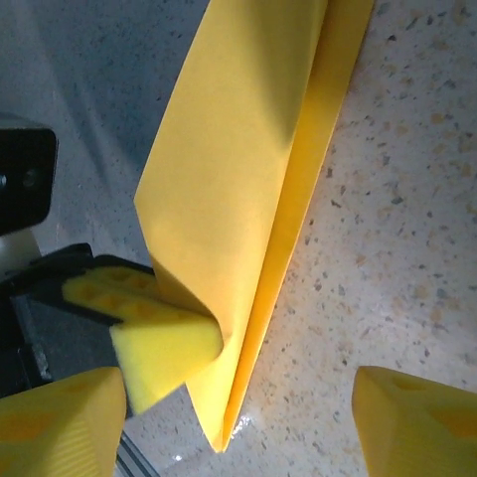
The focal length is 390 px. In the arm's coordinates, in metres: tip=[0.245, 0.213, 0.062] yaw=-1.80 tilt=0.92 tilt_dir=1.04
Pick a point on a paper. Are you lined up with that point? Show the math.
Paper: pixel (242, 139)
Spot straight below the gripper: (364, 326)
Error right in the picture ≈ -0.028 m
Error up in the picture ≈ 0.059 m
Picture right, in the arm's axes = (cos(yaw), sin(yaw)) = (cos(-1.80), sin(-1.80)) = (-0.227, -0.974)
Picture up, in the arm's axes = (-sin(yaw), cos(yaw)) = (0.974, -0.227)
Move = error right × picture right + error up × picture up = -0.028 × (-0.227, -0.974) + 0.059 × (0.974, -0.227) = (0.064, 0.014) m
Target = tip + move = (0.245, 0.213) + (0.064, 0.014) = (0.309, 0.227) m
Length of the move = √(0.064² + 0.014²) = 0.066 m
Lined up (within 0.02 m)? 0.066 ≥ 0.02, so no
